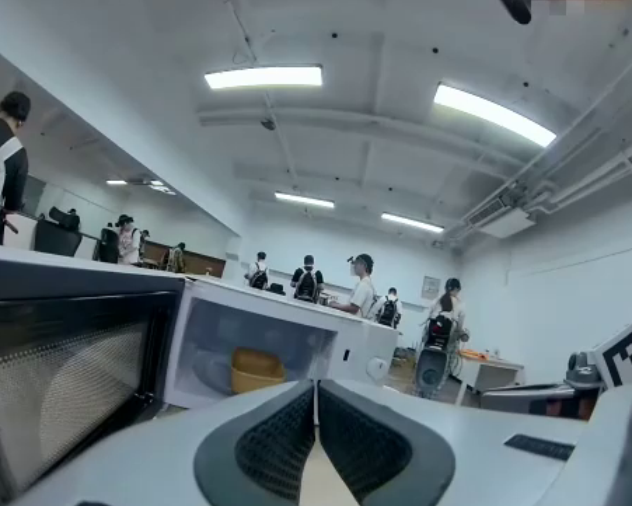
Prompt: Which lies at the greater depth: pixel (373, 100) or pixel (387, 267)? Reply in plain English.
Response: Between pixel (387, 267) and pixel (373, 100), the one that lies farther from the camera is pixel (387, 267).

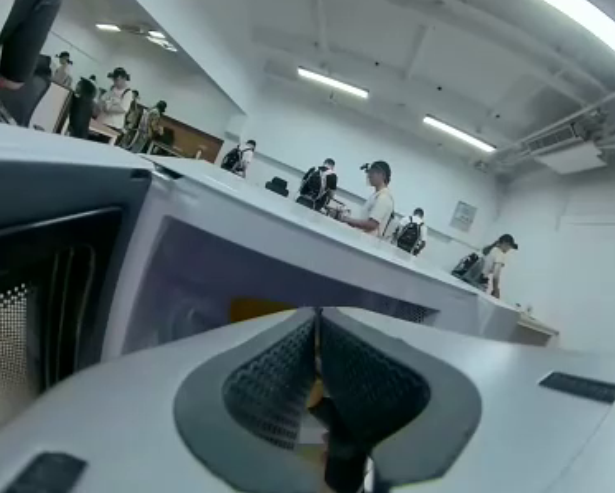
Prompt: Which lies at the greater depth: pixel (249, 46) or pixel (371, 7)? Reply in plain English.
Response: Between pixel (371, 7) and pixel (249, 46), the one that lies farther from the camera is pixel (249, 46).

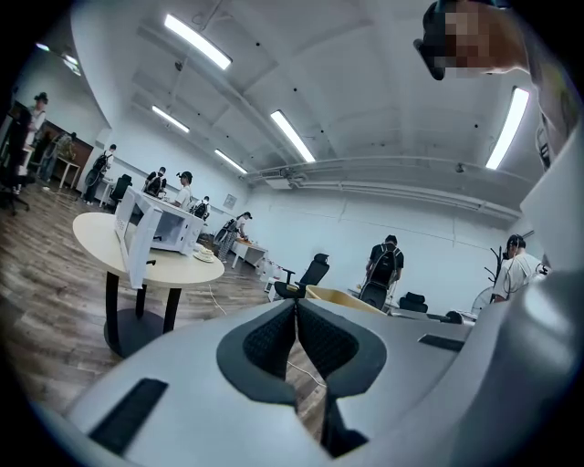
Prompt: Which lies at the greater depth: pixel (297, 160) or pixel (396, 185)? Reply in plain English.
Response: Between pixel (396, 185) and pixel (297, 160), the one that lies farther from the camera is pixel (297, 160).

